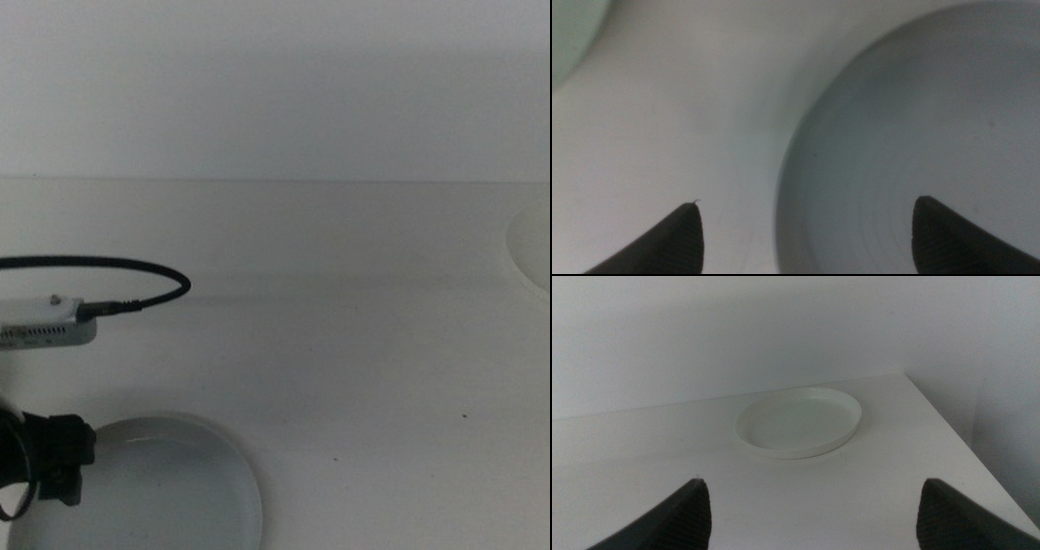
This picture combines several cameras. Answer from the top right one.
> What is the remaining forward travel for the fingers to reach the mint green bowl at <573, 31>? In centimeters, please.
5.3 centimeters
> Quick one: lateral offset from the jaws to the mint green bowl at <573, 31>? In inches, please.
Left by 3.9 inches
